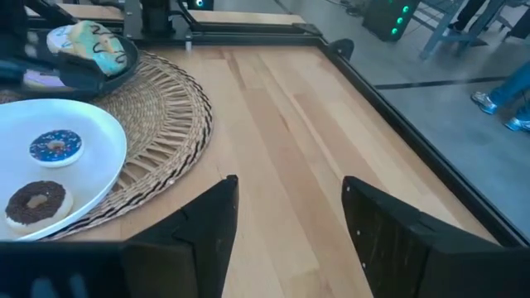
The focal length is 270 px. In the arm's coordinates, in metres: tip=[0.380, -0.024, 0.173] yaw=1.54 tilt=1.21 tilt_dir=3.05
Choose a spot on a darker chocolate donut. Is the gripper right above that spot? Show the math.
Darker chocolate donut: at (41, 190)
Where the gripper would land: below the picture
Offset right in the picture ≈ -0.204 m
Offset up in the picture ≈ 0.094 m
Picture right, in the arm's axes = (cos(yaw), sin(yaw)) = (cos(1.54), sin(1.54)) = (0.031, 1.000)
Picture up, in the arm's axes = (-sin(yaw), cos(yaw)) = (-1.000, 0.031)
Move = offset right × picture right + offset up × picture up = -0.204 × (0.031, 1.000) + 0.094 × (-1.000, 0.031) = (-0.100, -0.201) m
New position = tip + move = (0.380, -0.024) + (-0.100, -0.201) = (0.280, -0.225) m
Distance to move = √((-0.100)² + (-0.201)²) = 0.225 m
Lined up (within 0.02 m)? 0.225 ≥ 0.02, so no
